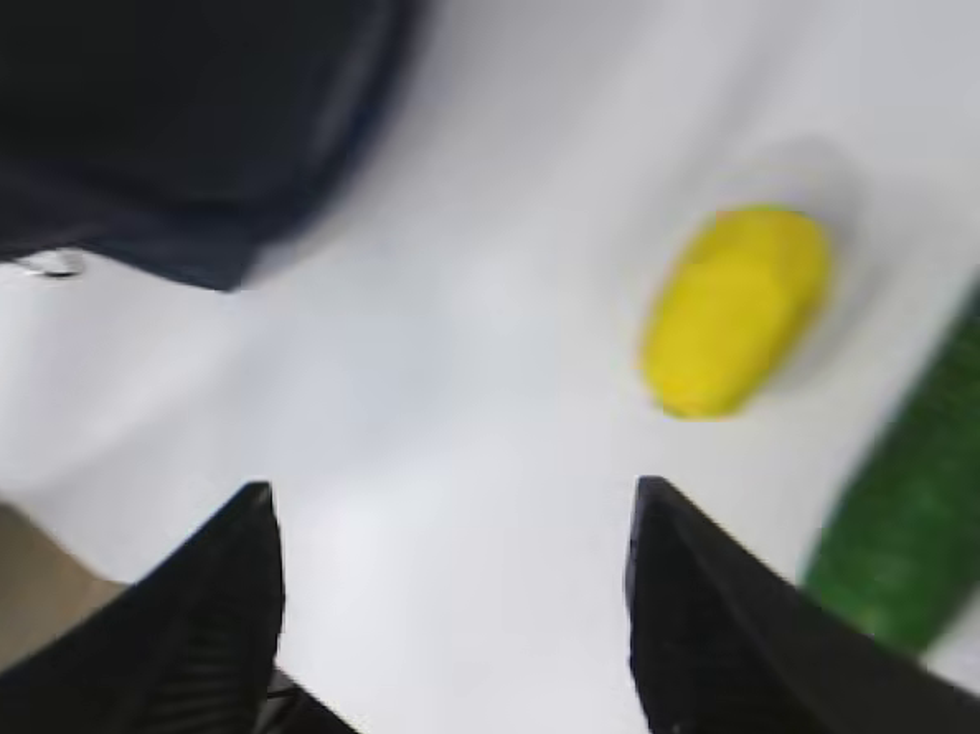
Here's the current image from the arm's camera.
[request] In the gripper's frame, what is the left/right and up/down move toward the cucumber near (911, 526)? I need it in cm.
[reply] Right 12.2 centimeters; down 5.3 centimeters
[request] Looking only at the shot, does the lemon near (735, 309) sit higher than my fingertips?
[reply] Yes
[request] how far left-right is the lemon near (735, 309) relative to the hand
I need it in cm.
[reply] Right 8.4 centimeters
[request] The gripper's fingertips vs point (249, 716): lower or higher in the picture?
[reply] Higher
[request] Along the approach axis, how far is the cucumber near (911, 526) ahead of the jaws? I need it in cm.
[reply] Roughly 7.4 centimeters
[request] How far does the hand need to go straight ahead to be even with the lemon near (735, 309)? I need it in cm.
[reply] Roughly 11.5 centimeters
